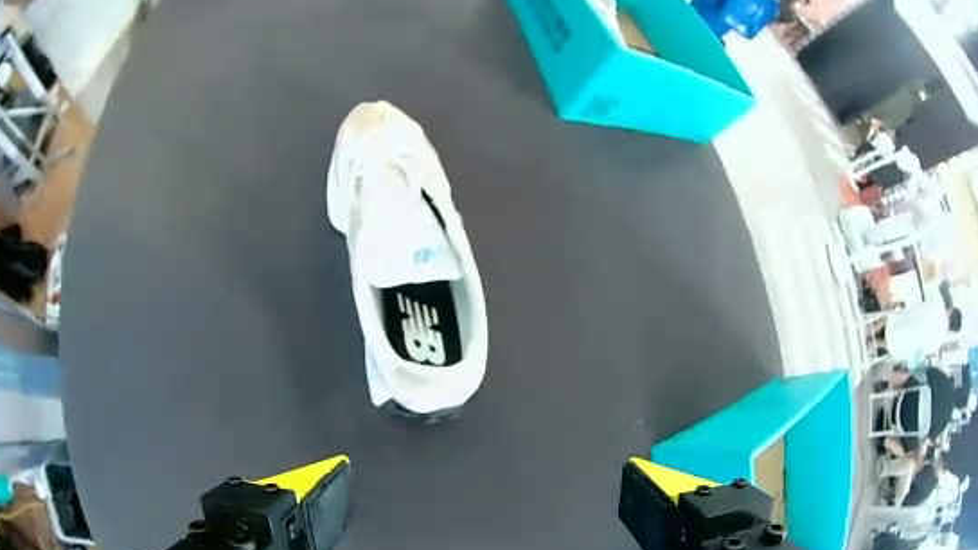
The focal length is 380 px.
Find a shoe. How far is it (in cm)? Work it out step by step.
Pixel: (407, 272)
Edge pixels: (351, 271), (470, 244)
Size in the image = √((470 − 351)² + (271 − 244)²) = 122 px
Actual size ≈ 8.4 cm
Depth = focal length × actual size ÷ size in the image = 380 × 8.4 ÷ 122 = 26.2 cm
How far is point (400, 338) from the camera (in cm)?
28.6
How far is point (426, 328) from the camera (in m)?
0.29
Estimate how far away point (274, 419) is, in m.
0.28
